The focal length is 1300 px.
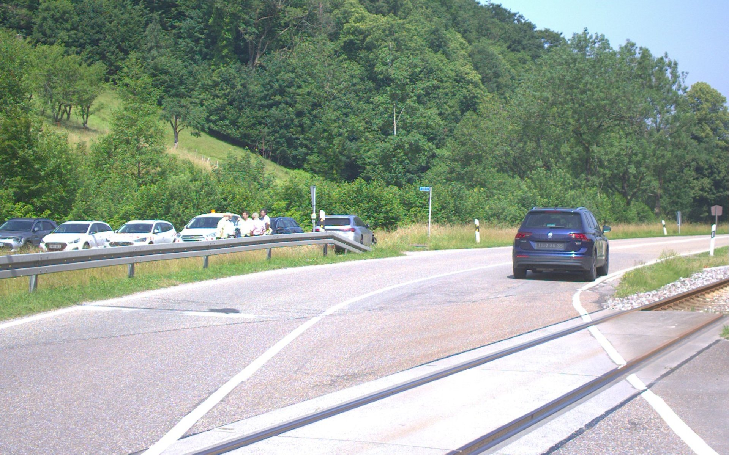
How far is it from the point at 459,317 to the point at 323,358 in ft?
15.8

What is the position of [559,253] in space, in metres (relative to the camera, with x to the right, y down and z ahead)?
(4.20, 0.64, 27.70)

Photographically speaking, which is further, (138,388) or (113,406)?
(138,388)

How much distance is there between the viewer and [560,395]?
10.2 m

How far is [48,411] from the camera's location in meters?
9.10

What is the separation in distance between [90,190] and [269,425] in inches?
2299

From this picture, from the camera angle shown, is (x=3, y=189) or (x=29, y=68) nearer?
(x=3, y=189)

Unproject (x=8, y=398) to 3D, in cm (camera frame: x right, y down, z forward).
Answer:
(-260, 128, 957)

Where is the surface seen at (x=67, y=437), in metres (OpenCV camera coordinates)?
(-1.84, 1.34, 8.15)

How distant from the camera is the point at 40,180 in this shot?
62.4 meters

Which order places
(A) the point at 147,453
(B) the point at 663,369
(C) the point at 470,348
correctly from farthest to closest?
(C) the point at 470,348
(B) the point at 663,369
(A) the point at 147,453

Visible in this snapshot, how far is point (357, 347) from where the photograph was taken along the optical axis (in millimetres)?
13182

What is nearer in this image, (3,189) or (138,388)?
(138,388)

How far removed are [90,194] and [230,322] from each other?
49892mm

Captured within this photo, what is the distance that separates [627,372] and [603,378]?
302 mm

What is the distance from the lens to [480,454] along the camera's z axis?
25.6 feet

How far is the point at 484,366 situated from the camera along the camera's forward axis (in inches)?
473

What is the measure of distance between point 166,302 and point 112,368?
22.4ft

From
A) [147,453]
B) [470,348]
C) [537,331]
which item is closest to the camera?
[147,453]

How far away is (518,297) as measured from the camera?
2140 cm

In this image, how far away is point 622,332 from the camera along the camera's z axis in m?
15.2

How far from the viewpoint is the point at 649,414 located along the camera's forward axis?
9.37 m

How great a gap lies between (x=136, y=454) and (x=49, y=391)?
2566 mm
